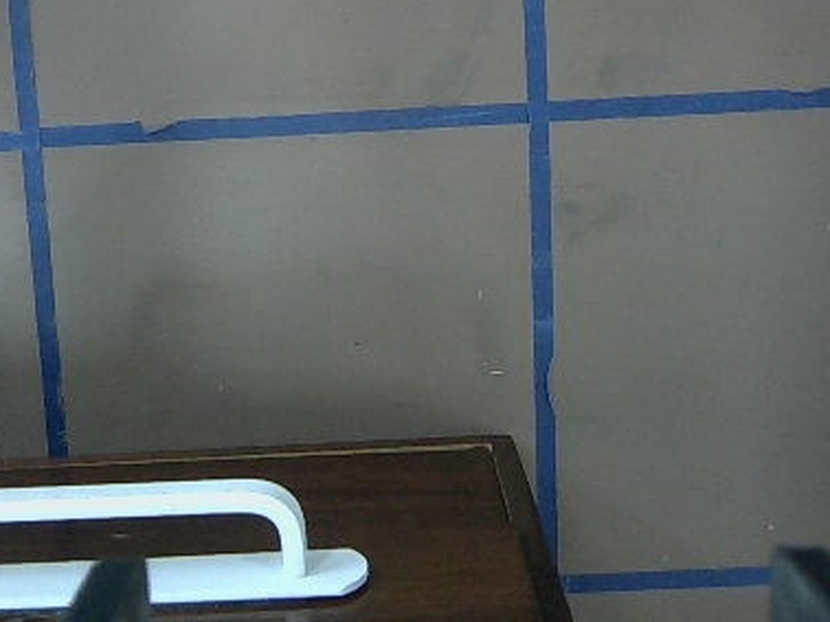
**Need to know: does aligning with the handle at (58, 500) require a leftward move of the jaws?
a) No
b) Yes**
b

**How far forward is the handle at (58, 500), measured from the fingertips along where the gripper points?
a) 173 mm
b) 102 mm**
a

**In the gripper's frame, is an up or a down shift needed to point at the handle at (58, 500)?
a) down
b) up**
a

